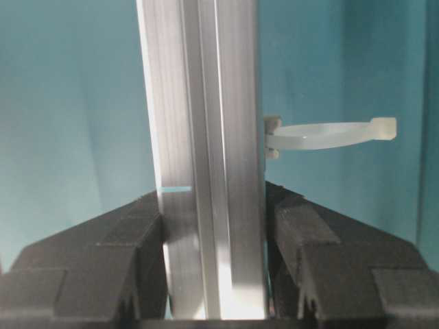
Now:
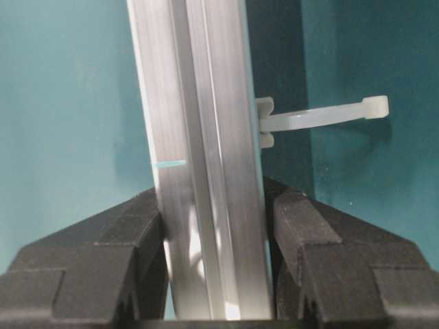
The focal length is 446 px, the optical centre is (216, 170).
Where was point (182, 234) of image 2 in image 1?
moved
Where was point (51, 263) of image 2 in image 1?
on the gripper
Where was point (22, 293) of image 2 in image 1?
on the gripper
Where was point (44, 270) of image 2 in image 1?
on the gripper
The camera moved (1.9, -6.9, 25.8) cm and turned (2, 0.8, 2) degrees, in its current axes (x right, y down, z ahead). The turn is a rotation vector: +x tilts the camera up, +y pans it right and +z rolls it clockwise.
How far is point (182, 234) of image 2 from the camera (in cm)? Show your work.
Same point in image 1: it moved, so can't triangulate
Estimated depth ≈ 11.5 cm
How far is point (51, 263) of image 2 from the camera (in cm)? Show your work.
Same point in image 1: it moves with the camera, so can't triangulate
Estimated depth ≈ 8.1 cm
